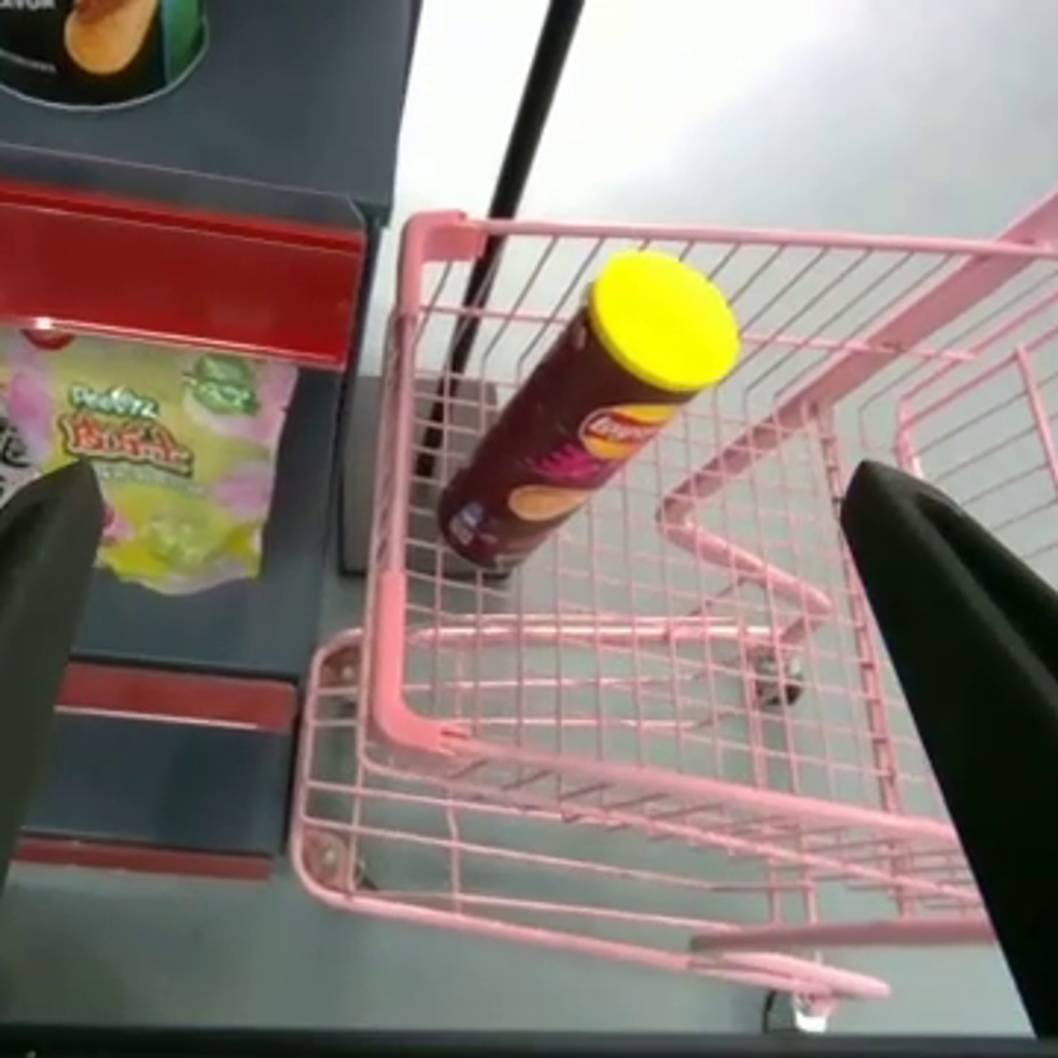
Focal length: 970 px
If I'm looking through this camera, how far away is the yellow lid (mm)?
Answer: 409 mm
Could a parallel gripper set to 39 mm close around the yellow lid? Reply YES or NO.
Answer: NO
